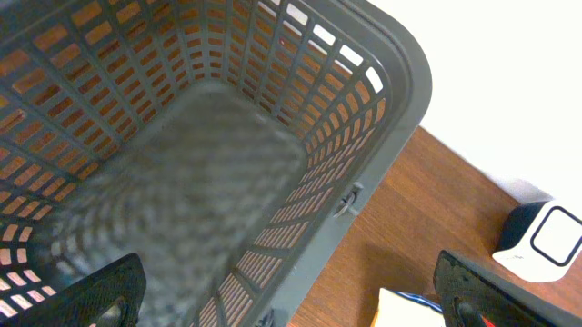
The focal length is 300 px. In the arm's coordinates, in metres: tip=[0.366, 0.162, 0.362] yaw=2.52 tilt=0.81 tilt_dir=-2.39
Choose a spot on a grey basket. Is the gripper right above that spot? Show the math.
Grey basket: at (231, 108)
Where the gripper would land: (242, 265)
Gap right in the image ≈ -0.030 m
Gap up in the image ≈ 0.245 m
Image right, in the arm's axes = (cos(yaw), sin(yaw)) = (cos(2.52), sin(2.52)) = (-0.813, 0.582)
Image up, in the arm's axes = (-sin(yaw), cos(yaw)) = (-0.582, -0.813)
Move = gap right × image right + gap up × image up = -0.030 × (-0.813, 0.582) + 0.245 × (-0.582, -0.813) = (-0.118, -0.217) m
New position = tip + move = (0.366, 0.162) + (-0.118, -0.217) = (0.248, -0.055) m
Length of the move = √((-0.118)² + (-0.217)²) = 0.247 m
Lined up (within 0.02 m)? 0.247 ≥ 0.02, so no
